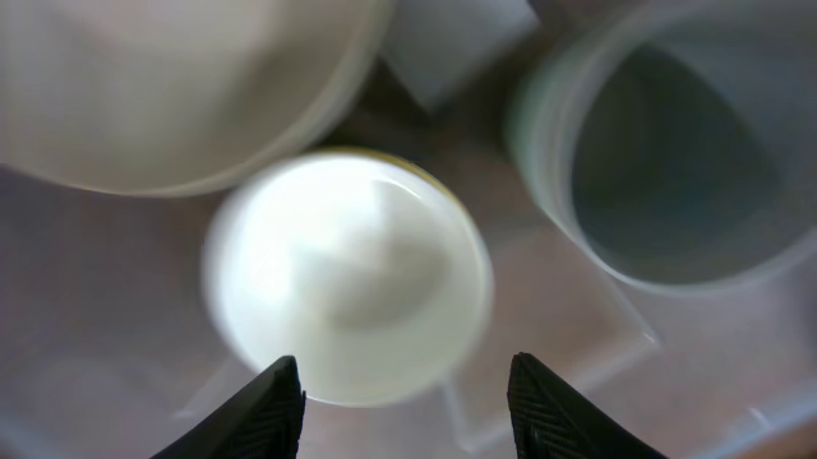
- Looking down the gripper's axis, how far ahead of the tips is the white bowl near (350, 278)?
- 11.3 cm forward.
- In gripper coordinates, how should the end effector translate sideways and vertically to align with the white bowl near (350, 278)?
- 3.1 cm left / 4.6 cm down.
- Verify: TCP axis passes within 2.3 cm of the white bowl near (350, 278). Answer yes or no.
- No
